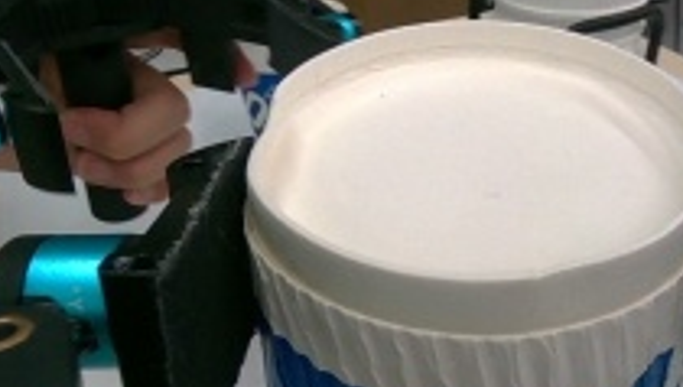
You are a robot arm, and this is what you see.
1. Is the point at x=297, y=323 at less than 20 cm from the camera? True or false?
true
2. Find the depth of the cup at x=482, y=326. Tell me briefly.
It's roughly 7.0 cm from the lens.
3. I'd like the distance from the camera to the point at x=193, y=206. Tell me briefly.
Estimated at 8.6 cm.
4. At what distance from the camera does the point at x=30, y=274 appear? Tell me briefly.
8.8 cm, roughly.
